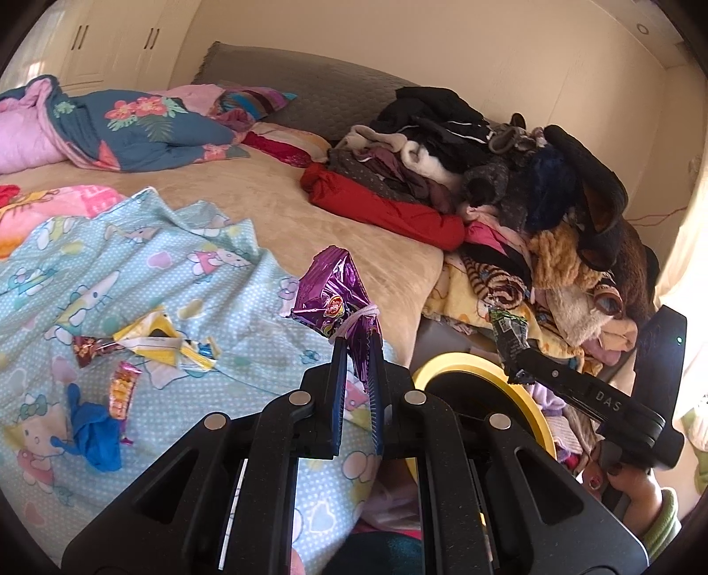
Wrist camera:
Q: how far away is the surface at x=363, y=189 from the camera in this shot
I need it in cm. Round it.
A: Its depth is about 76 centimeters.
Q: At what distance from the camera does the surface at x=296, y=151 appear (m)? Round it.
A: It's about 1.11 meters away.
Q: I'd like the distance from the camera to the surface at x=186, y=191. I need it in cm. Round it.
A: Estimated at 56 centimeters.
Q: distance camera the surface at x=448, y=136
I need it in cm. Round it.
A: Somewhere near 80 centimeters.
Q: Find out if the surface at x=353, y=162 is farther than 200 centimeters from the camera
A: nope
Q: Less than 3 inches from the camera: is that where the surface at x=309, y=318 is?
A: nope
